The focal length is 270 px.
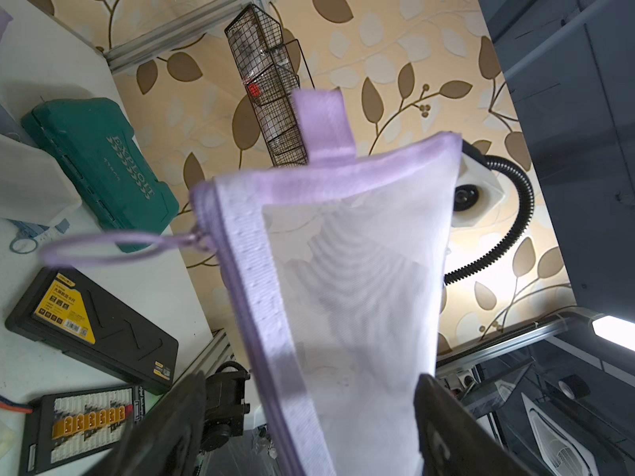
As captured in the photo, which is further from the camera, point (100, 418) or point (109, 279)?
point (109, 279)

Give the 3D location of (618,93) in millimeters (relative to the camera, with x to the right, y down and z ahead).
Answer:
(2157, -973, 1975)

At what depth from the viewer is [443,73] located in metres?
0.687

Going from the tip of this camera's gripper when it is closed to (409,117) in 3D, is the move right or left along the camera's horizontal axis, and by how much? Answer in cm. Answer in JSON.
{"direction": "right", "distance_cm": 24.0}

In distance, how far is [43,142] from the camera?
14.67 inches

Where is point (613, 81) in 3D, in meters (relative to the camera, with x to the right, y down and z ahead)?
(2.131, -1.056, 1.983)

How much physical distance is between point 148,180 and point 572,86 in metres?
3.119

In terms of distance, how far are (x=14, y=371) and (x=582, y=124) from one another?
3326 millimetres

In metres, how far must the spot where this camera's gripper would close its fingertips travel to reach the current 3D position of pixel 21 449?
0.369

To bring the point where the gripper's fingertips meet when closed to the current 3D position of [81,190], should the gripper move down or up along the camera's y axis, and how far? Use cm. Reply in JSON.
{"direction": "up", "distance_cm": 12.1}

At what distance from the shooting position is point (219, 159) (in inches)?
27.95

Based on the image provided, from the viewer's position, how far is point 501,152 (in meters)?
0.700

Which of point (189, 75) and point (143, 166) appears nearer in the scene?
point (143, 166)

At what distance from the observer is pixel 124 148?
496mm

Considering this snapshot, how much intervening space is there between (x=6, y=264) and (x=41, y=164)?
0.412 feet

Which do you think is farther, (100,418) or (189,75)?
(189,75)

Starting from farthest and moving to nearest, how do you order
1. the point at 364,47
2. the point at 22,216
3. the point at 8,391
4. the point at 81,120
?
the point at 364,47, the point at 81,120, the point at 22,216, the point at 8,391

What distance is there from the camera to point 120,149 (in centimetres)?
48.3

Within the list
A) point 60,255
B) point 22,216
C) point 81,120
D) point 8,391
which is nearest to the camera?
point 8,391

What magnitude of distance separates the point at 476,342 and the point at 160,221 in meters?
0.828

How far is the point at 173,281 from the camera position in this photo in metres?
0.593

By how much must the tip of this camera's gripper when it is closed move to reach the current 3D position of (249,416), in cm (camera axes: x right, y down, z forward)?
(-10.2, 20.5, 30.8)

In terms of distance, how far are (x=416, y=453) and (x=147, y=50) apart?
90.1cm

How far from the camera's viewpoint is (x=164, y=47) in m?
0.671

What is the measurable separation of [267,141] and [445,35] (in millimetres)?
521

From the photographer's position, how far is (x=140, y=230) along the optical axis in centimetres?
46.4

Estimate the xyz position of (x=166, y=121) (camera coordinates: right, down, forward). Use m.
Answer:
(-0.406, -0.291, 0.701)
